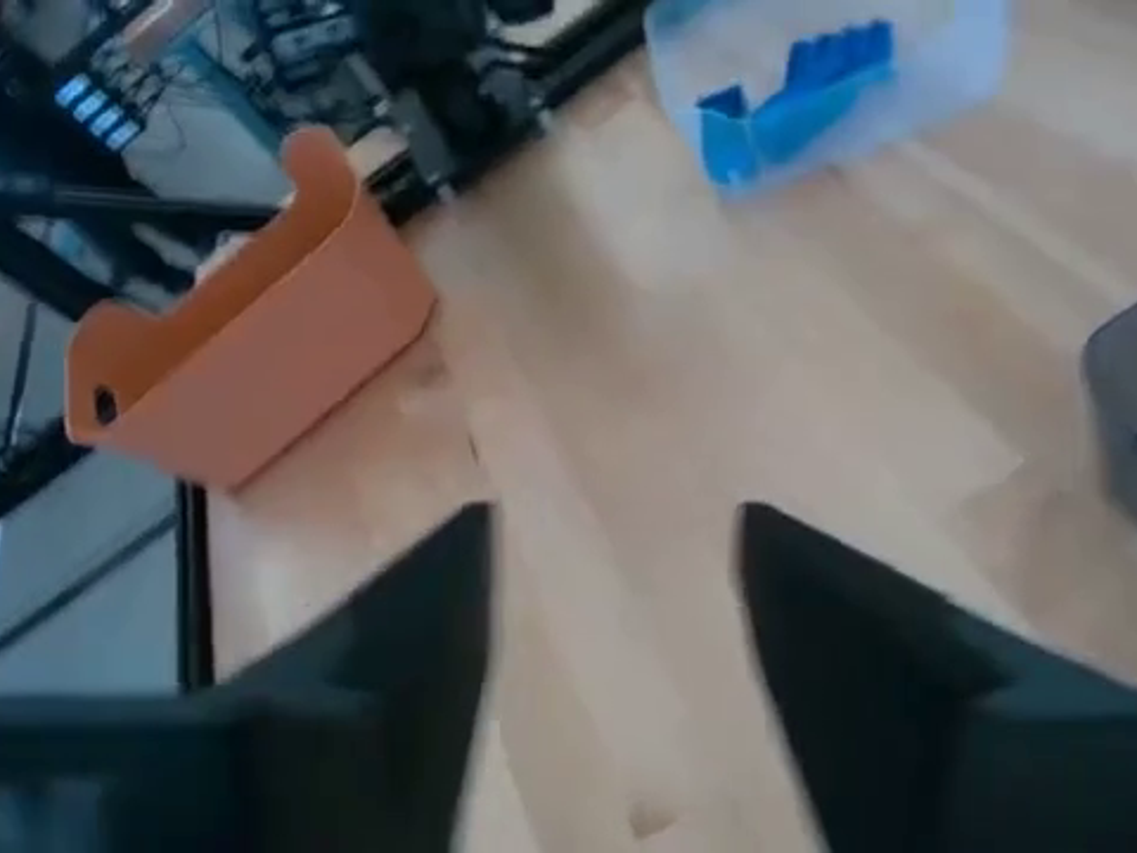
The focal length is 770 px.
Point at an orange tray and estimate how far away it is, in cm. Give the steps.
Position in the image: (202, 382)
Edge pixels: (112, 449), (381, 213)
Apparent span = √((381 - 112)² + (449 - 213)²) = 358 px
Actual span ≈ 23.9 cm
Distance from the camera = focal length × actual span / apparent span = 770 × 23.9 / 358 = 51.4 cm
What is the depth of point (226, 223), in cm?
63.4
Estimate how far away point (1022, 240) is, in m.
0.388
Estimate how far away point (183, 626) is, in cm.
54.1
